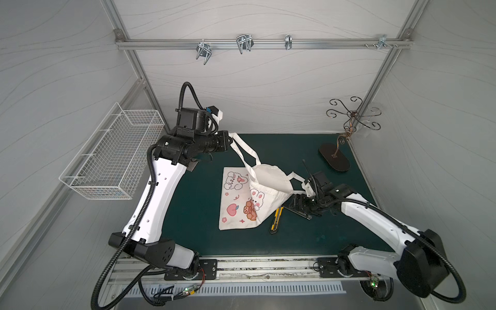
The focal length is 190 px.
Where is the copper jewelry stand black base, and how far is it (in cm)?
(328, 152), 111.4 cm
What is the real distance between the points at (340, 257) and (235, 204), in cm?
48.0
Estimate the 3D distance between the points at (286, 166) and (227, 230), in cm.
39.8
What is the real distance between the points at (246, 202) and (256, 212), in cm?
10.9
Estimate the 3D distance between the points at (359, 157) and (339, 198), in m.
0.732
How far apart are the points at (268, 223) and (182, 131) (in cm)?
57.7
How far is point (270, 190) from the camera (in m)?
0.807
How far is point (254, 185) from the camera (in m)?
0.795
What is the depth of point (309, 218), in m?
0.878
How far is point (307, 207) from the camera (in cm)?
73.1
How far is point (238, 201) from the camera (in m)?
0.934
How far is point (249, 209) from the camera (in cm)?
90.7
